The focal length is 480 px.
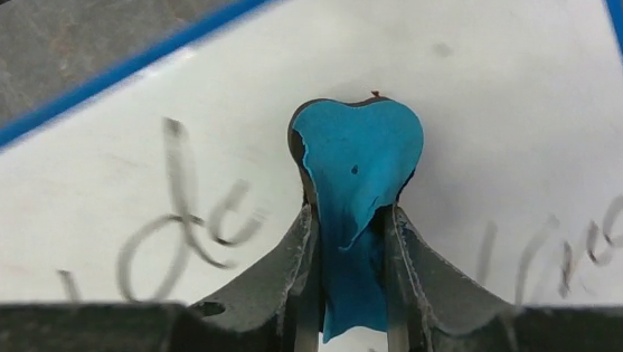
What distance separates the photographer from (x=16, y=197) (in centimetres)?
15.0

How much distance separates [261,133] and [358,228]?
0.135 feet

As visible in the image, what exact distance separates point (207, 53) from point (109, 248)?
68 millimetres

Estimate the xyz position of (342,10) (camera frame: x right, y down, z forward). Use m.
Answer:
(0.010, -0.049, 0.143)

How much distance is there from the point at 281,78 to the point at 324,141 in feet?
0.08

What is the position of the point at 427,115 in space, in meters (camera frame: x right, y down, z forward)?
(0.036, -0.018, 0.144)

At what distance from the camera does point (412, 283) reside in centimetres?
8.9

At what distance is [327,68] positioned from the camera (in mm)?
143

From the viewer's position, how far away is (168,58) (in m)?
0.14

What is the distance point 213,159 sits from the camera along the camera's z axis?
0.15 meters

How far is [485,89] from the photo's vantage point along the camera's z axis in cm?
14.2

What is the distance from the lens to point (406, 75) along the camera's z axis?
14.3 centimetres

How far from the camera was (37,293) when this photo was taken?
0.519ft

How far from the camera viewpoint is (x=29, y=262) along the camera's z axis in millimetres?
157

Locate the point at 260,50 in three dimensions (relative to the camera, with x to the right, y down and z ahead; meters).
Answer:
(-0.015, -0.036, 0.142)

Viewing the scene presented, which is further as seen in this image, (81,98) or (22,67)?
(22,67)

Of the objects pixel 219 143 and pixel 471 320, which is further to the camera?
pixel 219 143

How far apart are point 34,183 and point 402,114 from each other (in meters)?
0.11

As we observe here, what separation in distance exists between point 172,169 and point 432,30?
0.09 metres

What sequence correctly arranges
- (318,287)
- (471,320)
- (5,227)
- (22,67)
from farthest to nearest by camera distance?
1. (22,67)
2. (5,227)
3. (318,287)
4. (471,320)

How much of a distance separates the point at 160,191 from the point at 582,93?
0.13 meters

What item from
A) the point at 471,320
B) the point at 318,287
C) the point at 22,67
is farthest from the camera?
the point at 22,67
